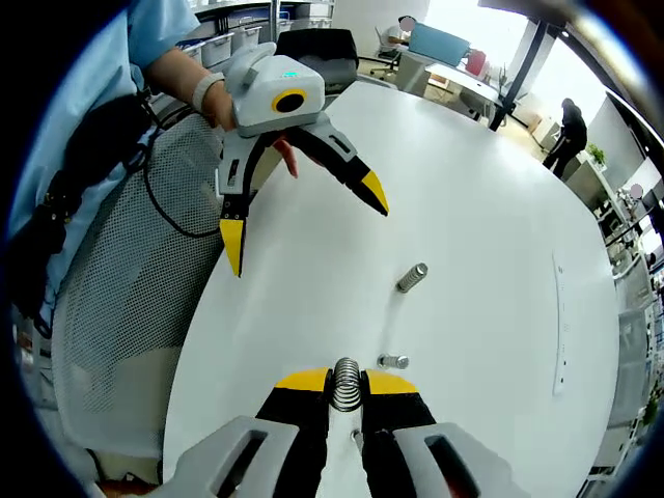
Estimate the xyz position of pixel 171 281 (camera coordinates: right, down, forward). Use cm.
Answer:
(-21.5, 2.2, 21.8)

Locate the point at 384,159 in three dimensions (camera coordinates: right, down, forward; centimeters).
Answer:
(7.5, -18.4, 35.0)

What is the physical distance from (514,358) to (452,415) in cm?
13.0

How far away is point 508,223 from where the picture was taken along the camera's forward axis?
327 mm

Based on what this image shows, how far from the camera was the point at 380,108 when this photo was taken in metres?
0.442

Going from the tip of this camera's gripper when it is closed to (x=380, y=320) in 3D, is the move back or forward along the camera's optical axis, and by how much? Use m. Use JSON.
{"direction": "forward", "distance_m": 0.114}

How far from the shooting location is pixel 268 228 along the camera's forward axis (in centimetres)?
27.2

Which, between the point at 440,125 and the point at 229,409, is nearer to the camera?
the point at 229,409

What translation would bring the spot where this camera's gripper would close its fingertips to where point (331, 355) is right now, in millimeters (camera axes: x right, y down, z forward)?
(-14, 35, 94)

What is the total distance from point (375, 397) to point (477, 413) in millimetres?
244

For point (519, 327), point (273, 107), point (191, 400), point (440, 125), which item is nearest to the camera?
point (273, 107)

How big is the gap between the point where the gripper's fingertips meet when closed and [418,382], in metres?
0.141

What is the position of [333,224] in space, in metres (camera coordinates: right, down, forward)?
(-0.010, -0.051, 0.283)

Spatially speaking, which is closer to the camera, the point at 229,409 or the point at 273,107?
the point at 273,107

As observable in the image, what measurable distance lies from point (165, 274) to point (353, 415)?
27.4 cm

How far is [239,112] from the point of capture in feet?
0.417

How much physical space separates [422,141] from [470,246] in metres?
0.256

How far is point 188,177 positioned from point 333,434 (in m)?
0.345

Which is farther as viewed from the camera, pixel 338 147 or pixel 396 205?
pixel 396 205

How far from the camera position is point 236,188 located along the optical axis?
0.163 metres

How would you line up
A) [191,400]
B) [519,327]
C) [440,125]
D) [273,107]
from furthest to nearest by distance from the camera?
[440,125], [519,327], [191,400], [273,107]

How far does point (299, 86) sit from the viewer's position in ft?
0.391

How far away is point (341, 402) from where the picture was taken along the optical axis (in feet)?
0.285

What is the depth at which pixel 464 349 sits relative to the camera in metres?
0.231

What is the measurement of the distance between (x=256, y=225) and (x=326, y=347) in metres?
0.176

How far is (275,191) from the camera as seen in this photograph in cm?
29.9

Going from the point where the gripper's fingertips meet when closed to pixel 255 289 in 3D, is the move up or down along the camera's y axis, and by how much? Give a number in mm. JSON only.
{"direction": "up", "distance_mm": 32}
